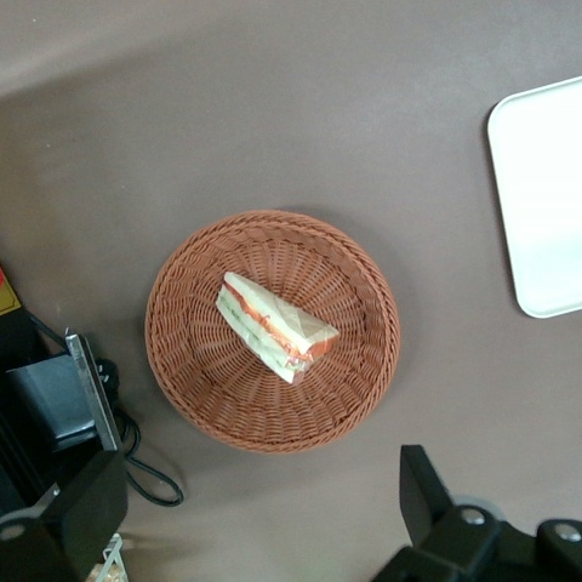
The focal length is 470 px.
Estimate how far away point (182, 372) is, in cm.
57.4
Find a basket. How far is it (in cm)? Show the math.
Location: (291, 254)
Edge pixels: (146, 332), (399, 332)
Size in pixels = 399 − 146 = 253 px
Actual size ≈ 28.9 cm
Depth = focal length × actual size / size in pixels = 470 × 28.9 / 253 = 53.7 cm
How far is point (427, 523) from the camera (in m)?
0.117
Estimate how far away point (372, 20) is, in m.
0.512
